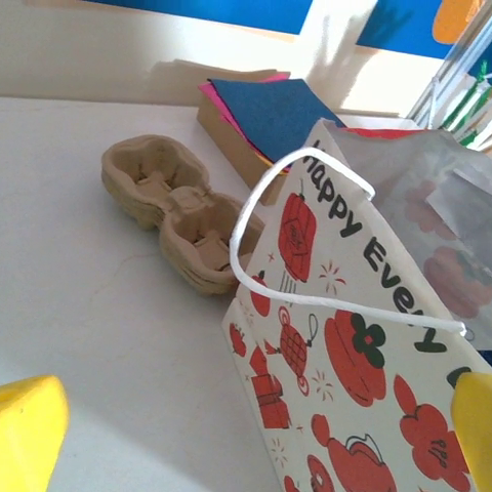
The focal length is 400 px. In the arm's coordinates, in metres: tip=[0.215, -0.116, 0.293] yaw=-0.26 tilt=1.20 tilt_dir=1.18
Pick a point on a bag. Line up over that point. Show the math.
Bag: pixel (354, 349)
Spot straight below the gripper: below the image
Error right in the image ≈ 0.091 m
Error up in the image ≈ 0.074 m
Image right, in the arm's axes = (cos(yaw), sin(yaw)) = (cos(-0.26), sin(-0.26)) = (0.966, -0.257)
Image up, in the arm's axes = (-sin(yaw), cos(yaw)) = (0.257, 0.966)
Move = error right × image right + error up × image up = 0.091 × (0.966, -0.257) + 0.074 × (0.257, 0.966) = (0.107, 0.048) m
Goal = tip + move = (0.215, -0.116) + (0.107, 0.048) = (0.322, -0.068) m
Length of the move = √(0.107² + 0.048²) = 0.117 m
Lined up before the move (within 0.02 m)? 0.117 ≥ 0.02, so no
